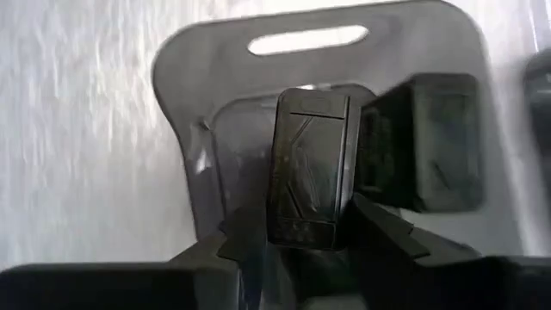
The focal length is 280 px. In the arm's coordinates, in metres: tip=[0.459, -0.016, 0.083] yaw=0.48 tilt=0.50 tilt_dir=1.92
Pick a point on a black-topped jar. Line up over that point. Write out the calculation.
Black-topped jar: pixel (310, 164)
Going straight down, the gripper lands at: (305, 203)
Offset right in the image ≈ 0.000 m
Offset up in the image ≈ 0.015 m
Image right, in the arm's axes = (cos(yaw), sin(yaw)) = (cos(0.48), sin(0.48)) = (0.887, 0.462)
Image up, in the arm's axes = (-sin(yaw), cos(yaw)) = (-0.462, 0.887)
Move = offset right × image right + offset up × image up = 0.000 × (0.887, 0.462) + 0.015 × (-0.462, 0.887) = (-0.007, 0.013) m
Goal = tip + move = (0.459, -0.016) + (-0.007, 0.013) = (0.452, -0.003) m
Length of the move = √((-0.007)² + 0.013²) = 0.015 m
Lined up already (within 0.02 m)? 0.015 < 0.02, so yes
